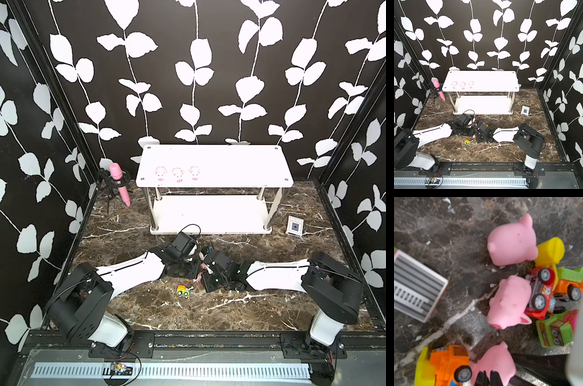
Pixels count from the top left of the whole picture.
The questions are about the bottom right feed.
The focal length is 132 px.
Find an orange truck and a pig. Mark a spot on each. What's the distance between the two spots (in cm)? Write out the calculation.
Orange truck: pixel (447, 377), depth: about 9.0 cm
Pig: pixel (494, 361), depth: about 11.3 cm
Gap in the image plane: about 3.4 cm
Depth gap = 11.3 - 9.0 = 2.3 cm
Straight-line distance = sqrt(gap in the image plane^2 + depth gap^2) = sqrt(3.4^2 + 2.3^2) = 4.1 cm
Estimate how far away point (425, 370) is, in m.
0.088
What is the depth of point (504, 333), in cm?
13.5
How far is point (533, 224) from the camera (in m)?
0.136
